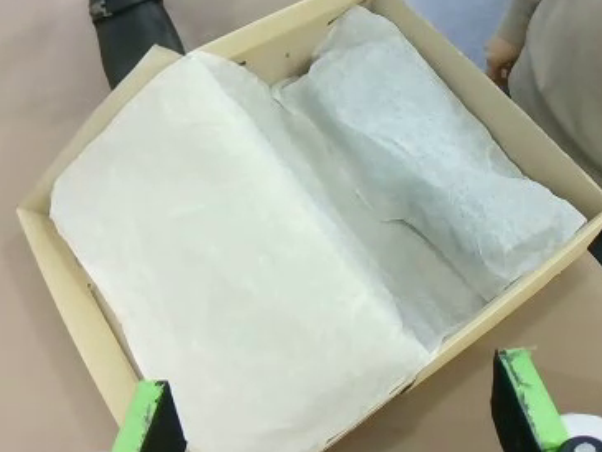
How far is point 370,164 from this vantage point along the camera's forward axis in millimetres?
522

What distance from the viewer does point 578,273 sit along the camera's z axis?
50.4 centimetres

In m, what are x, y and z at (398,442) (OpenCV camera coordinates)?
(0.074, 0.170, 0.444)

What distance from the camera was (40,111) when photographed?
2.141 ft

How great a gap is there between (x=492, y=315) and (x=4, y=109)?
23.44 inches

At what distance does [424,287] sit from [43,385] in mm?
353

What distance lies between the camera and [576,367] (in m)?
0.466

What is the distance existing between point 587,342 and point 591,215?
0.112 m

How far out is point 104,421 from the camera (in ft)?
1.601

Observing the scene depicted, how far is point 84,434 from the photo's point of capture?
485 millimetres

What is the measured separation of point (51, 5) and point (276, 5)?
324 millimetres

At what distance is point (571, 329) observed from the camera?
480 mm

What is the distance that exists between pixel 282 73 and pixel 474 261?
0.263 meters

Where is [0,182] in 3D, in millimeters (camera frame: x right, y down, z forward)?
(-336, -44, 616)

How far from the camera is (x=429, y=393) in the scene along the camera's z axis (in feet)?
1.501

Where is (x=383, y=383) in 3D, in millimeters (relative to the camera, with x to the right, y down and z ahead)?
(47, 92, 339)

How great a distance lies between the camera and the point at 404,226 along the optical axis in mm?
521

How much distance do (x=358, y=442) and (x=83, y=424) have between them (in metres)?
0.239
